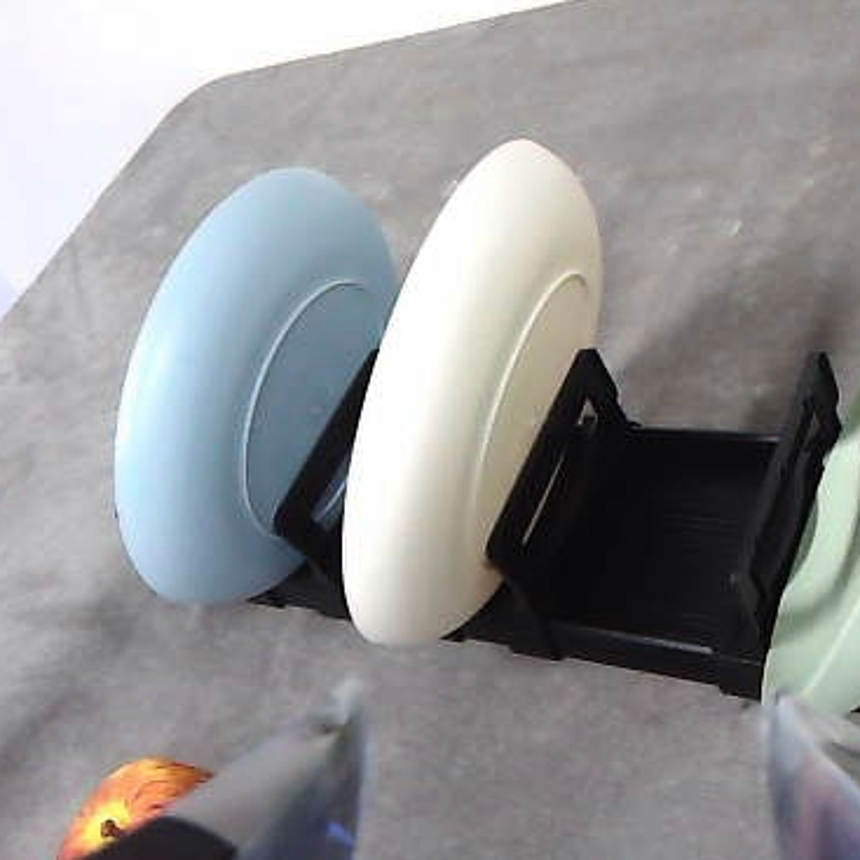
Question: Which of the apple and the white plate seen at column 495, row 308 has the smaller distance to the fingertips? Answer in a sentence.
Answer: The white plate is nearer.

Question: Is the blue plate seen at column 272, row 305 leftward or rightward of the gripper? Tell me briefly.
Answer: Left for the blue plate seen at column 272, row 305.

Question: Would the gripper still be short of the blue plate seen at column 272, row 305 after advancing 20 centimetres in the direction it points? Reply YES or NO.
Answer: YES

